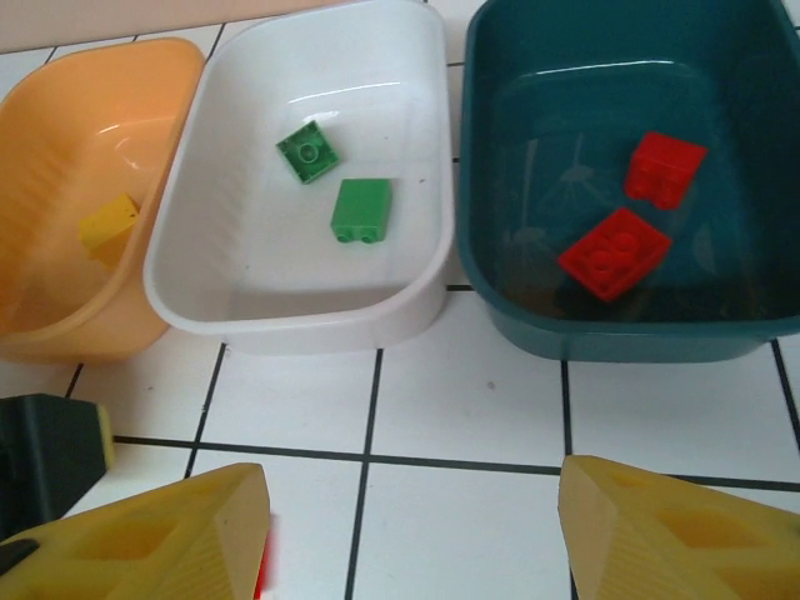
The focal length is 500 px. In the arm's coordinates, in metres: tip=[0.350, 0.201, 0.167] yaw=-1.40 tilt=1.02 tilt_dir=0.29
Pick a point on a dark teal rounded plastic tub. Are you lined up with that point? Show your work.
Dark teal rounded plastic tub: pixel (600, 334)
Spot straight below the gripper: (477, 555)
Offset right in the image ≈ 0.060 m
Offset up in the image ≈ 0.071 m
Image right, in the arm's axes = (cos(yaw), sin(yaw)) = (cos(-1.40), sin(-1.40)) = (0.170, -0.985)
Image up, in the arm's axes = (-sin(yaw), cos(yaw)) = (0.985, 0.170)
Move = offset right × image right + offset up × image up = 0.060 × (0.170, -0.985) + 0.071 × (0.985, 0.170) = (0.080, -0.047) m
Goal = tip + move = (0.350, 0.201) + (0.080, -0.047) = (0.430, 0.154) m
Length of the move = √(0.080² + (-0.047)²) = 0.093 m
Lined up (within 0.02 m)? 0.093 ≥ 0.02, so no
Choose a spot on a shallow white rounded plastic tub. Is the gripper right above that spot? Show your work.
Shallow white rounded plastic tub: pixel (300, 328)
Spot straight below the gripper: (477, 555)
Offset right in the image ≈ -0.066 m
Offset up in the image ≈ 0.088 m
Image right, in the arm's axes = (cos(yaw), sin(yaw)) = (cos(-1.40), sin(-1.40)) = (0.170, -0.985)
Image up, in the arm's axes = (-sin(yaw), cos(yaw)) = (0.985, 0.170)
Move = offset right × image right + offset up × image up = -0.066 × (0.170, -0.985) + 0.088 × (0.985, 0.170) = (0.075, 0.080) m
Goal = tip + move = (0.350, 0.201) + (0.075, 0.080) = (0.425, 0.281) m
Length of the move = √(0.075² + 0.080²) = 0.110 m
Lined up (within 0.02 m)? 0.110 ≥ 0.02, so no
